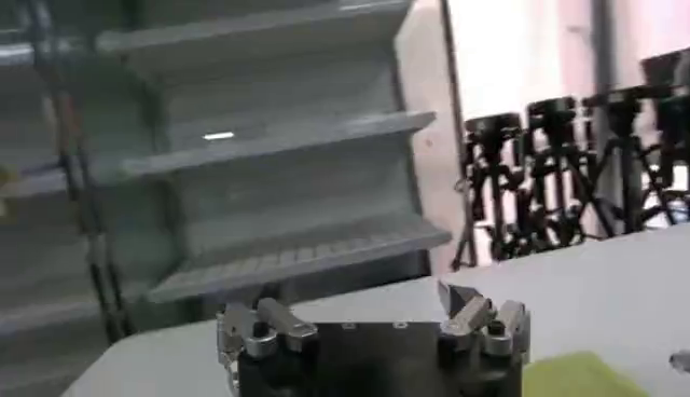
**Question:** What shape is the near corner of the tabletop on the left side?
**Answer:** Rounded

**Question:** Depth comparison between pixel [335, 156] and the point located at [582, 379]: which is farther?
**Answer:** Pixel [335, 156]

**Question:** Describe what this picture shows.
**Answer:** A robot gripper is over a pale tabletop with a yellow-green item on it, with empty grey shelves behind it and a row of black tripod-like stands in the background at right.

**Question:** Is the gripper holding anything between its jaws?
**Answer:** No, it's empty.

